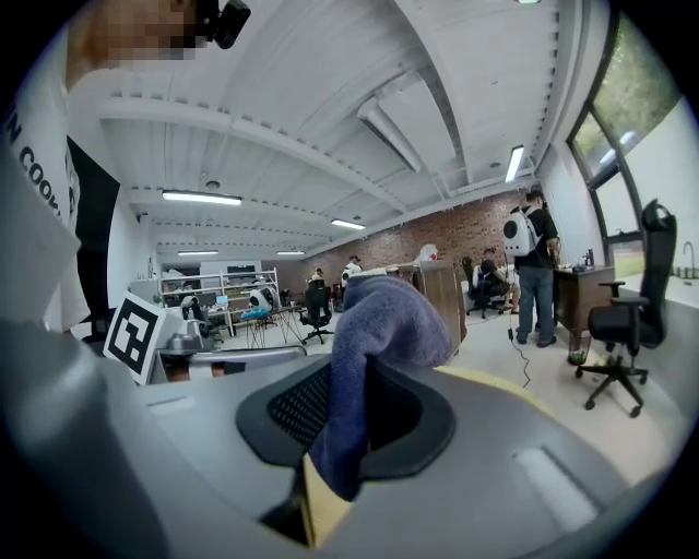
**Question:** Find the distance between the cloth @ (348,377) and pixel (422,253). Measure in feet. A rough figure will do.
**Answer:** about 4 ft

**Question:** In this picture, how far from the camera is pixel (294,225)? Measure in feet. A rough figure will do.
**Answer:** about 14 ft

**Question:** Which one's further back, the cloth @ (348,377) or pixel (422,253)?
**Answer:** pixel (422,253)

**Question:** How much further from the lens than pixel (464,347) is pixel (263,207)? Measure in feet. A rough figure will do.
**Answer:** about 5 ft

